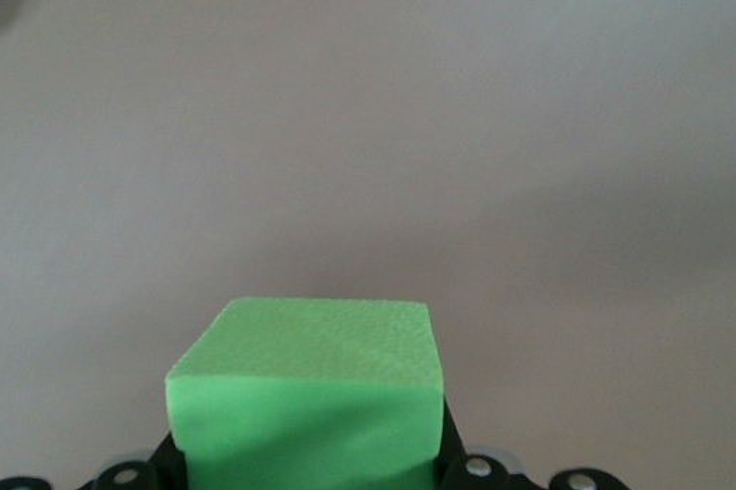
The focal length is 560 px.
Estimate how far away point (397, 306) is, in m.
0.174
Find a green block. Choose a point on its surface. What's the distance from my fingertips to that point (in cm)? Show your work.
Where the fingertips would meet: at (320, 411), depth ≈ 16.4 cm
Green block: at (306, 401), depth ≈ 12.3 cm
Ahead = object depth - fingertip depth = 12.3 - 16.4 = -4.1 cm
Right of the fingertips ≈ 0.0 cm
Down from the fingertips ≈ -1.7 cm
Total distance = √(ahead² + right² + down²) = √((-4.1)² + 0.0² + (-1.7)²) = 4.4 cm
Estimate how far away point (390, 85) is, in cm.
31.6
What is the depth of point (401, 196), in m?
0.324
